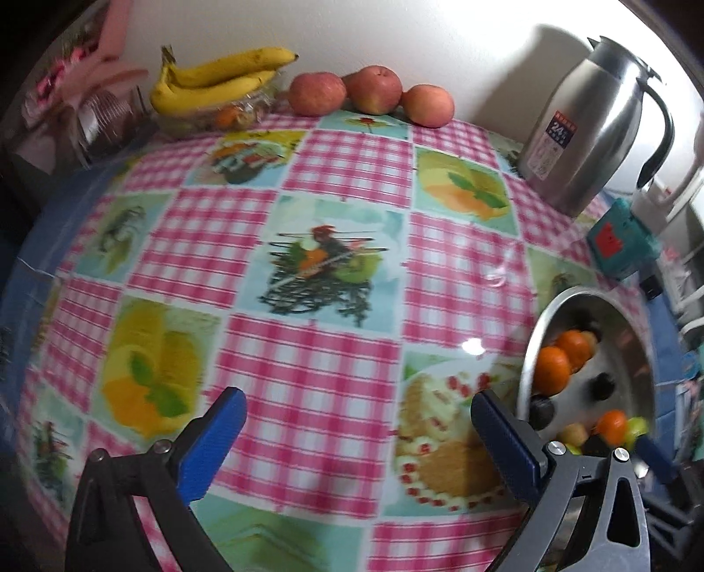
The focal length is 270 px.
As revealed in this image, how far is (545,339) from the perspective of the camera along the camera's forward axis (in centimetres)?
18.0

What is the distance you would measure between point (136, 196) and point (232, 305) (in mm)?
224

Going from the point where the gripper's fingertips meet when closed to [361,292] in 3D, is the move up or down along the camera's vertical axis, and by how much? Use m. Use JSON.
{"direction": "up", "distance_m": 0.047}

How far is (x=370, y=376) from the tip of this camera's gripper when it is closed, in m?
0.04

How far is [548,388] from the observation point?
0.497ft

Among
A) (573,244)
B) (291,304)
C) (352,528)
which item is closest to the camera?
(352,528)

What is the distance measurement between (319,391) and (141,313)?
164 millimetres

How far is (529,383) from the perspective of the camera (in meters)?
0.14

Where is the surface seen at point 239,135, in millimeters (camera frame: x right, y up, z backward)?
(-153, 228, -275)

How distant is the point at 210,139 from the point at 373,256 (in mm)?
287

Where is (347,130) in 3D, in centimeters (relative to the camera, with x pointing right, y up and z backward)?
(-1.1, 22.4, -28.4)

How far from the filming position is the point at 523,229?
0.791 feet

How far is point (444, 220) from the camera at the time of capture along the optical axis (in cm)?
23.3

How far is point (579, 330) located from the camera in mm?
194

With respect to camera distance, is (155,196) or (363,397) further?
(155,196)

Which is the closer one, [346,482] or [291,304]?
[346,482]

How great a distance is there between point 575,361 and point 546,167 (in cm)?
24.5

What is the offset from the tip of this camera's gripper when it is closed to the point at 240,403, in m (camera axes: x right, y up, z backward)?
(-0.048, -0.004, 0.031)

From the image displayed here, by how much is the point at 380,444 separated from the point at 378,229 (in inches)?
6.57

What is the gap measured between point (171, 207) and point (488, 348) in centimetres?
32.4

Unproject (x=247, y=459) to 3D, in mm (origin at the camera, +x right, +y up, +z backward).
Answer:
(-70, -95, -144)

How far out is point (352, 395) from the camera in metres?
0.17

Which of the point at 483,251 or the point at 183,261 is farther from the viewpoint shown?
the point at 483,251

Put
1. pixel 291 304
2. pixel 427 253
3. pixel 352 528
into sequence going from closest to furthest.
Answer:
pixel 352 528, pixel 291 304, pixel 427 253

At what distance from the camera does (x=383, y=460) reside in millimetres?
152

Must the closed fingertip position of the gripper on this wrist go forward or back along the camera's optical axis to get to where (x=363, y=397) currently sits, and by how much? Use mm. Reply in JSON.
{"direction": "forward", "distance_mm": 37}

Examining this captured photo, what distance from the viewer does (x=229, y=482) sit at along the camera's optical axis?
13.5cm
